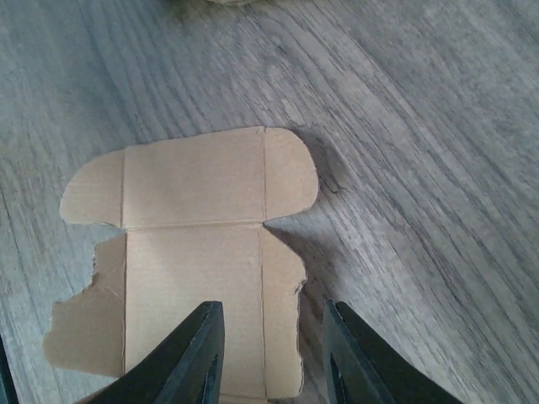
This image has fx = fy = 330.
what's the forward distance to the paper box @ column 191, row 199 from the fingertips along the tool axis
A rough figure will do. Approximately 124 mm.
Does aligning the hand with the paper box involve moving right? no
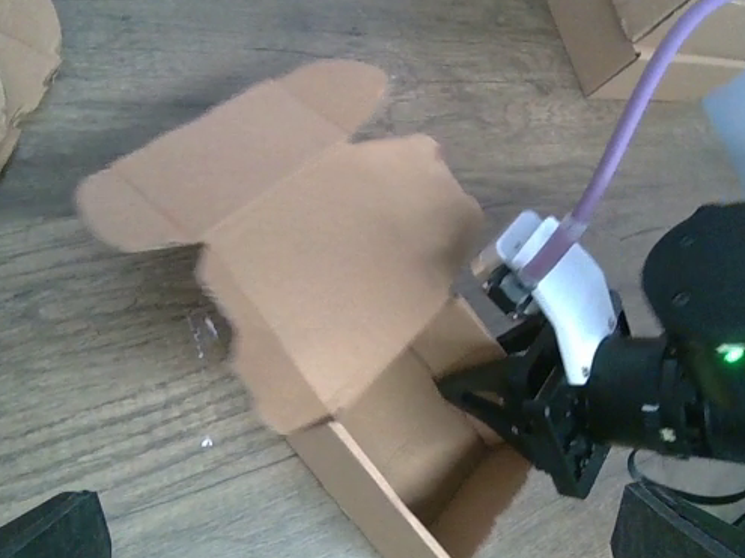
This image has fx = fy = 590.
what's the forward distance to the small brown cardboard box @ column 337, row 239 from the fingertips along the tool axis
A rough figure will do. Approximately 204 mm.
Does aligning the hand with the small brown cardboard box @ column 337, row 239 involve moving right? no
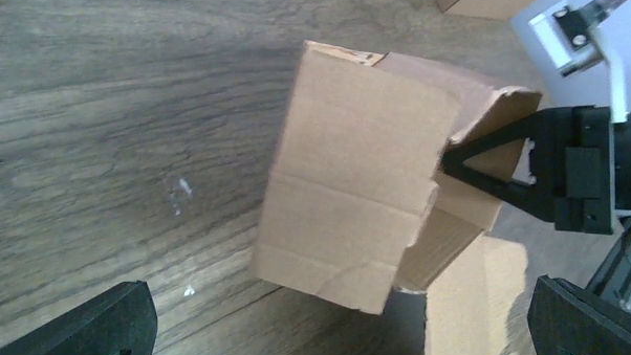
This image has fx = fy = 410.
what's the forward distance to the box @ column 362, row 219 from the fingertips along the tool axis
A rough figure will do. Approximately 59 mm.
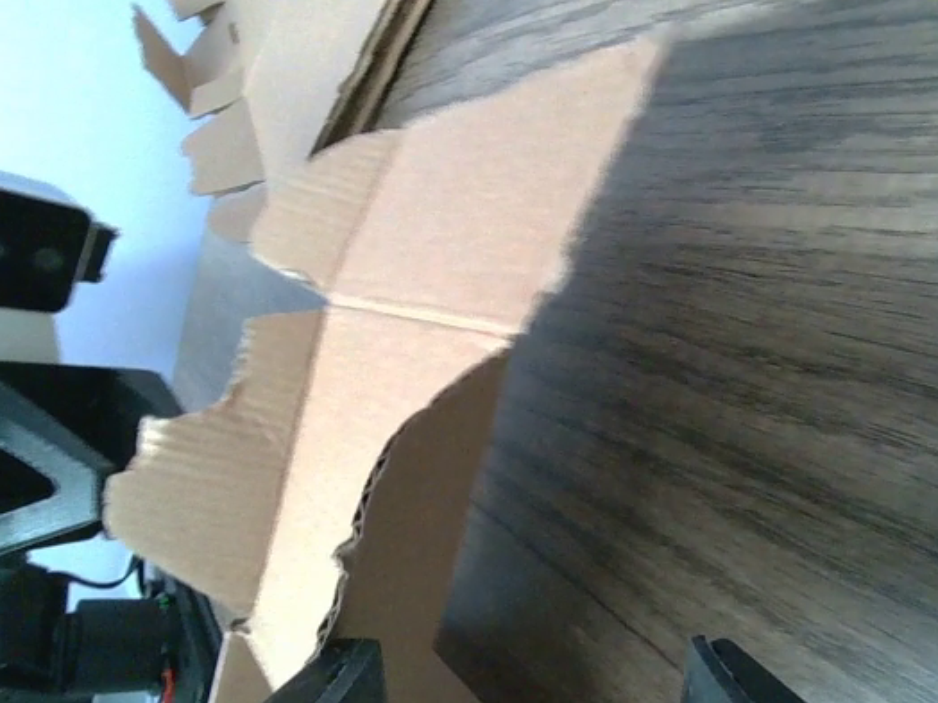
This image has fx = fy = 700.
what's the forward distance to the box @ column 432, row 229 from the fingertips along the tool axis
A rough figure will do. Approximately 94 mm.
